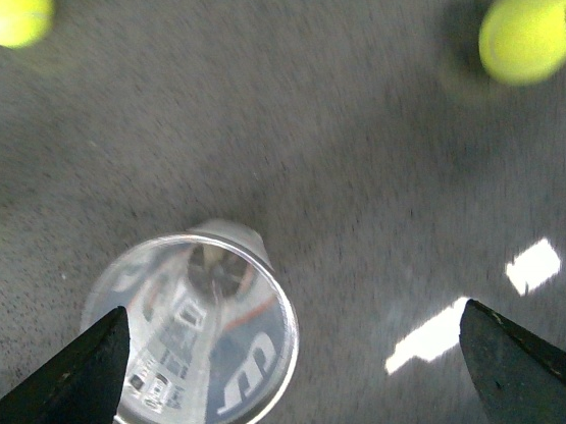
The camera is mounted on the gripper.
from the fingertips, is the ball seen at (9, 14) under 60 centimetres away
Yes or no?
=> Yes
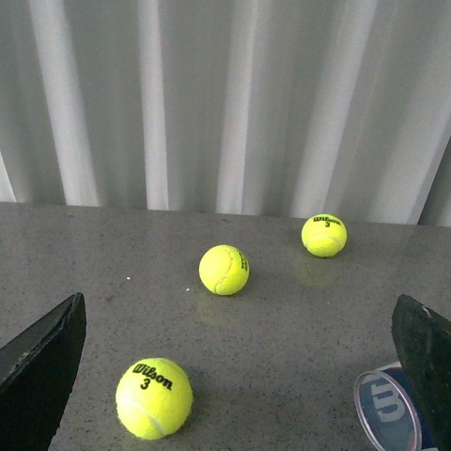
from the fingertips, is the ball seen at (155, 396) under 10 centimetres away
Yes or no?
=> No
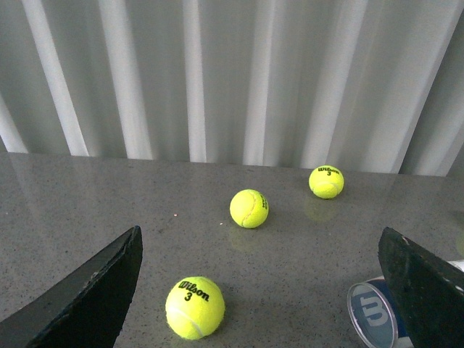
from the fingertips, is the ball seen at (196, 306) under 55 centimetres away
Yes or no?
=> Yes
